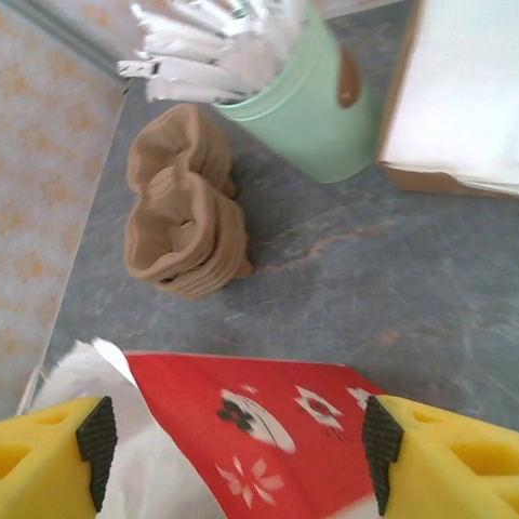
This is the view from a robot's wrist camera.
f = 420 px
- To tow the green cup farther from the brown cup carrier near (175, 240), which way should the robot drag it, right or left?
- right
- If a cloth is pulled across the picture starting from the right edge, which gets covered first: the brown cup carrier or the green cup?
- the green cup
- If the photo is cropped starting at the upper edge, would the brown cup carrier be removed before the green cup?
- no
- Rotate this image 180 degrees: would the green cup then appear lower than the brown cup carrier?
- yes
